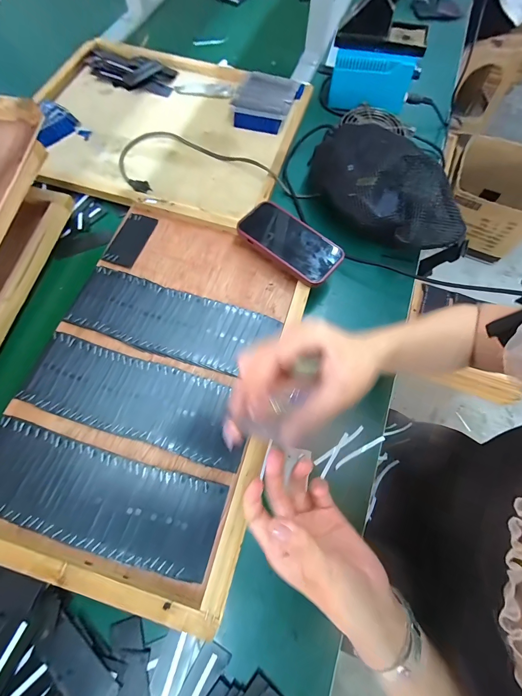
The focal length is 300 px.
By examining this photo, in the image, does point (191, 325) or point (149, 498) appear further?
point (191, 325)

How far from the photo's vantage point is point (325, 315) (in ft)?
1.49

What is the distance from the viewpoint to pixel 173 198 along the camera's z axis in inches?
20.71

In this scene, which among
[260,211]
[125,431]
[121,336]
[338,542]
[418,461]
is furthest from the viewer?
[418,461]

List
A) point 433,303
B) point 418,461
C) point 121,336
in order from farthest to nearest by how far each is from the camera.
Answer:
point 433,303 → point 418,461 → point 121,336

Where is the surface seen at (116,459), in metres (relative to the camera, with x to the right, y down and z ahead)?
(-0.164, 0.127, 0.343)

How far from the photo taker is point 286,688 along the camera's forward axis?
30.5 cm

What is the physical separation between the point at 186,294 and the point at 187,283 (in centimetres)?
2.3

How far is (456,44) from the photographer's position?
2.403 feet

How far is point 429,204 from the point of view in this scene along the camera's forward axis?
0.43m

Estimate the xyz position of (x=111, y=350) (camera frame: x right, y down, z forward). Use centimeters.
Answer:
(-19.2, 0.3, 38.8)

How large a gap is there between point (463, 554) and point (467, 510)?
6.1 cm

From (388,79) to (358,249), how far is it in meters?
0.35

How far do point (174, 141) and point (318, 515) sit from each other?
2.158 ft

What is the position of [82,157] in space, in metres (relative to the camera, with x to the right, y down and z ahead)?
(-0.336, -0.359, 0.570)

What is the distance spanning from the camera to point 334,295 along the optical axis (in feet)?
1.52

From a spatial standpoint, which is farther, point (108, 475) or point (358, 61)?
point (358, 61)

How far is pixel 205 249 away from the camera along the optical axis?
1.501ft

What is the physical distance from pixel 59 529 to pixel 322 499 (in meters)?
0.27

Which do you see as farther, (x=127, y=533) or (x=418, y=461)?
(x=418, y=461)

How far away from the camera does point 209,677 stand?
11.89 inches

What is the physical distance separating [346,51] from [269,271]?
1.526 ft

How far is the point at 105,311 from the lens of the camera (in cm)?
40.8
